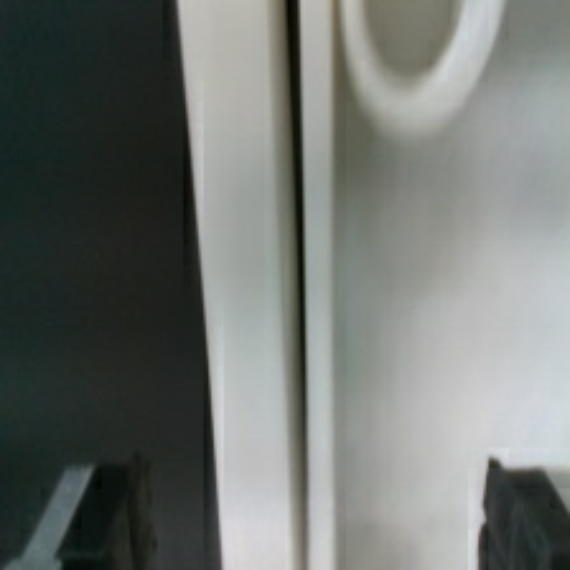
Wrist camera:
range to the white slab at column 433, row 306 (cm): 12.6
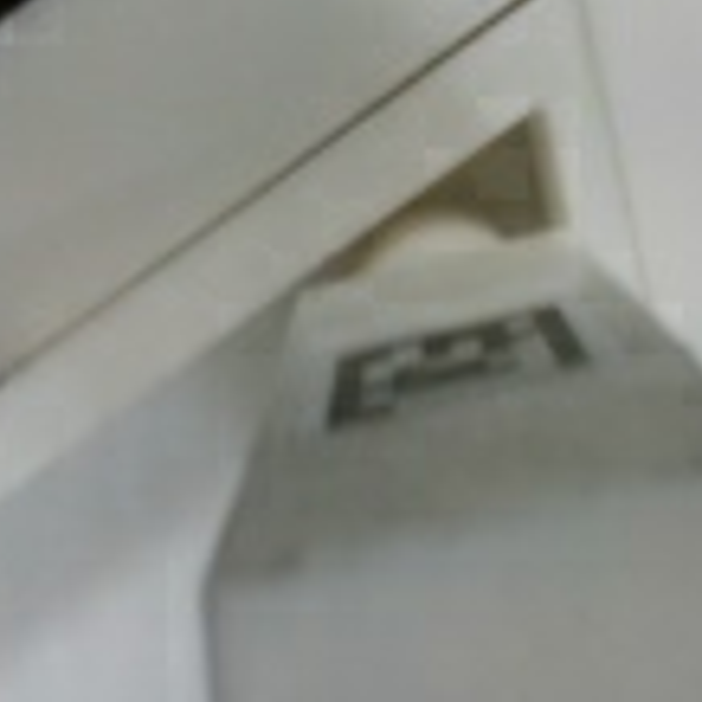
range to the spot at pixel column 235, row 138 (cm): 11.6
